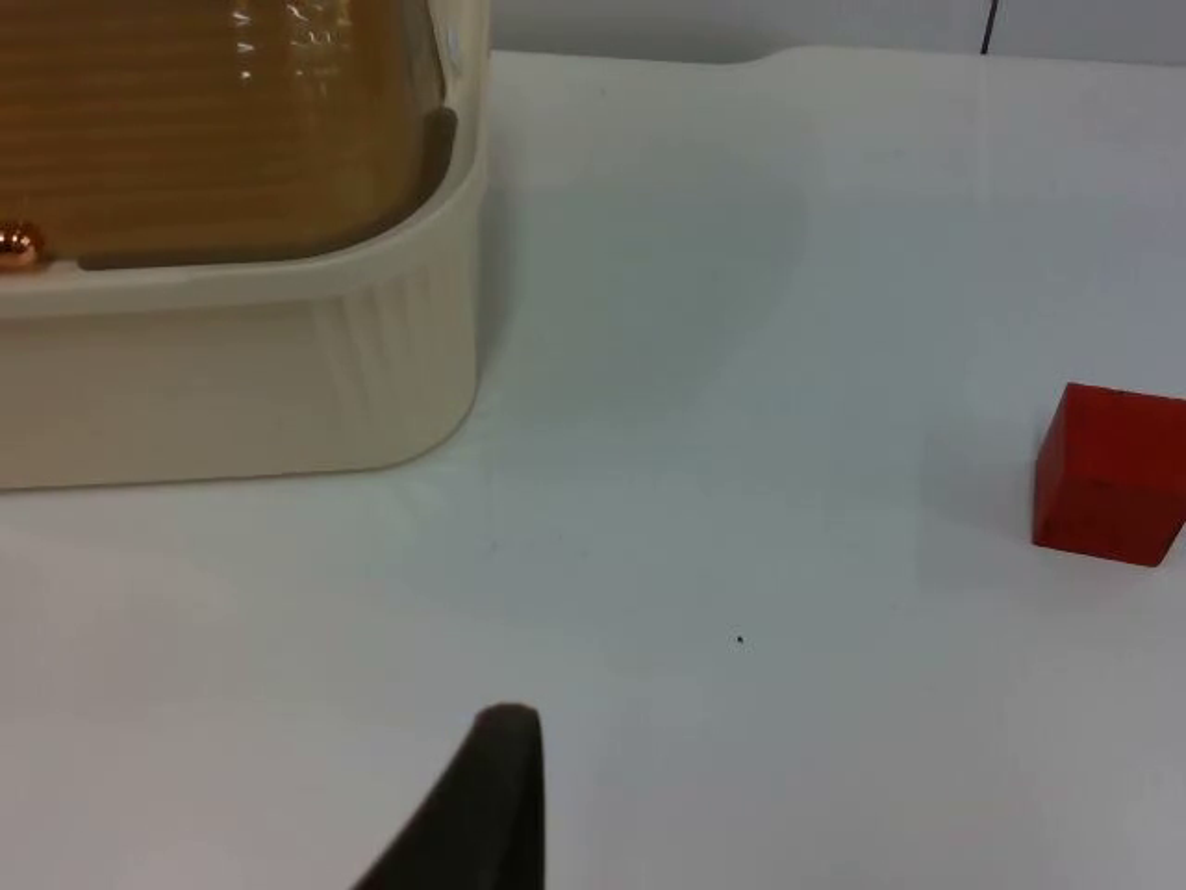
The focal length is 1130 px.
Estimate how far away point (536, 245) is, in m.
0.61
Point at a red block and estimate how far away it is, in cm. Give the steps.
Pixel: (1110, 473)
Opposite edges: (1100, 557), (1125, 392)
Size in the image = √((1125 − 1100)² + (557 − 392)²) = 167 px
Real size ≈ 6.7 cm
Depth = focal length × real size ÷ size in the image = 1130 × 6.7 ÷ 167 = 45.3 cm
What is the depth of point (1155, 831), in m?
0.39
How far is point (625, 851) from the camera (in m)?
0.39
